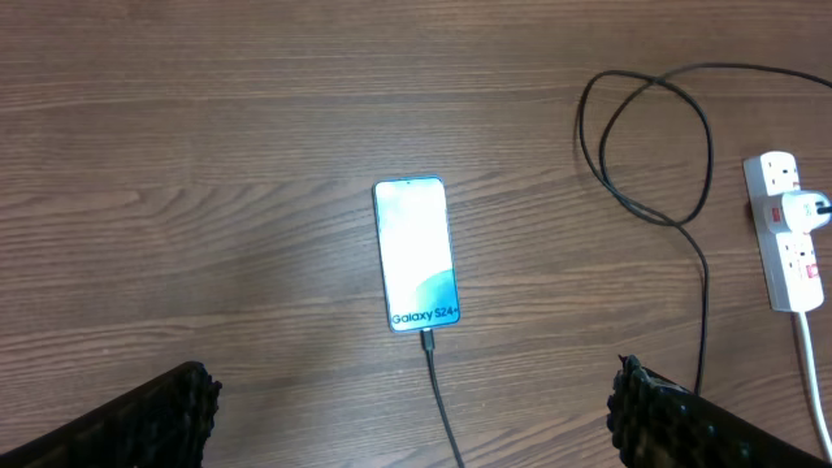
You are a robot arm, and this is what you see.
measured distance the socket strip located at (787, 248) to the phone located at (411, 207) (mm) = 488
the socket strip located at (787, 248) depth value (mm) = 534
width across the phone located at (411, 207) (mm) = 75
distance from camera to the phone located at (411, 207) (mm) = 447
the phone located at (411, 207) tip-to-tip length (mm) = 157
